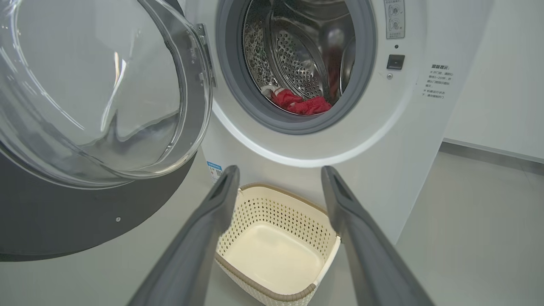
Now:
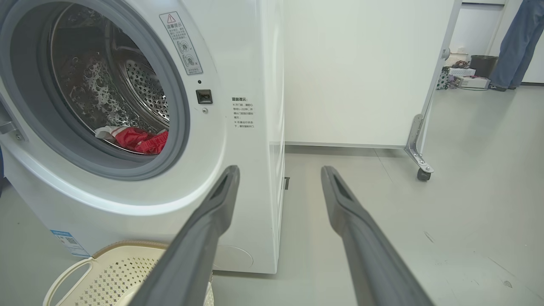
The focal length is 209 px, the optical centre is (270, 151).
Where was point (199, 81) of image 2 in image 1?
[396, 46]
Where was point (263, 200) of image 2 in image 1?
[417, 176]
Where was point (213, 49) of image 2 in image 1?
[433, 13]
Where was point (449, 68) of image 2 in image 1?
out of view
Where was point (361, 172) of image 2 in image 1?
[499, 183]
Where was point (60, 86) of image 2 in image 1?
[244, 47]
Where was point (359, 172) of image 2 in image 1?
[496, 183]
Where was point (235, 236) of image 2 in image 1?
[367, 205]
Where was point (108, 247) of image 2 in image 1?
[252, 184]
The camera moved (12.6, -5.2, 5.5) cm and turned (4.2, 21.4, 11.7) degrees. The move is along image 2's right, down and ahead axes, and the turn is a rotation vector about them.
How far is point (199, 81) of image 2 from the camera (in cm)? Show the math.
Same point in image 1: (396, 46)
Lens distortion: small
Without the rotation = (396, 46) rotated by (-4.2, -21.4, -11.7) degrees = (286, 63)
Parallax in x = 286 − 199 = 87 px
Pixels from centre = 286 − 270 = 16 px
Depth = (focal length × move right − pixels from centre × move ahead) ÷ parallax = (209 × 12.6 − 16 × 5.5) ÷ 87 = (2633.4 − 88) ÷ 87 = 2545.4 ÷ 87 = 29.3 cm
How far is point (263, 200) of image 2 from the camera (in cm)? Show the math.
Same point in image 1: (417, 176)
Lens distortion: small
Without the rotation = (417, 176) rotated by (-4.2, -21.4, -11.7) degrees = (325, 168)
Parallax in x = 325 − 263 = 62 px
Pixels from centre = 325 − 270 = 55 px
Depth = (focal length × move right − pixels from centre × move ahead) ÷ parallax = (209 × 12.6 − 55 × 5.5) ÷ 62 = (2633.4 − 302.5) ÷ 62 = 2330.9 ÷ 62 = 37.6 cm
